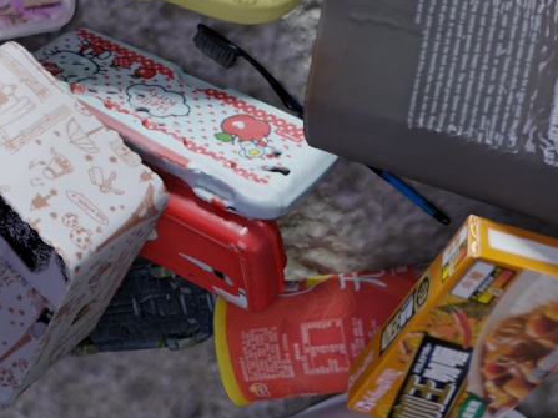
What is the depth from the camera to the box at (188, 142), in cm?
66.7
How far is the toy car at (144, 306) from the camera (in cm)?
71.4
